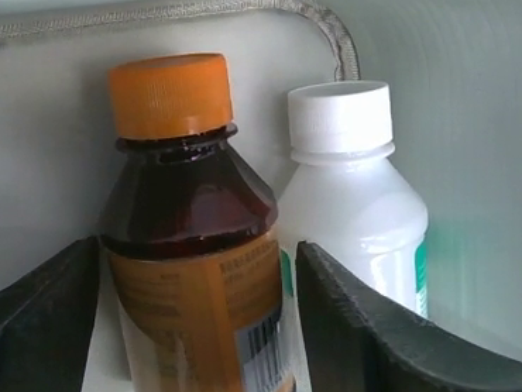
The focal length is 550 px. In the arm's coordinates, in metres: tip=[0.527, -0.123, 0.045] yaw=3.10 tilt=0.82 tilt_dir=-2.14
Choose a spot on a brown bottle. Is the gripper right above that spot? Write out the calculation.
Brown bottle: at (196, 326)
Going straight down, the gripper lands at: (195, 253)
Error right in the image ≈ -0.011 m
Error up in the image ≈ -0.008 m
Image right, in the arm's axes = (cos(yaw), sin(yaw)) = (cos(3.10), sin(3.10)) = (-0.999, 0.042)
Image up, in the arm's axes = (-sin(yaw), cos(yaw)) = (-0.042, -0.999)
Move = error right · image right + error up · image up = -0.011 · (-0.999, 0.042) + (-0.008) · (-0.042, -0.999) = (0.011, 0.008) m
Target = tip + move = (0.527, -0.123) + (0.011, 0.008) = (0.538, -0.115) m
Distance to move = √(0.011² + 0.008²) = 0.014 m
Lined up (within 0.02 m)? 0.014 < 0.02, so yes
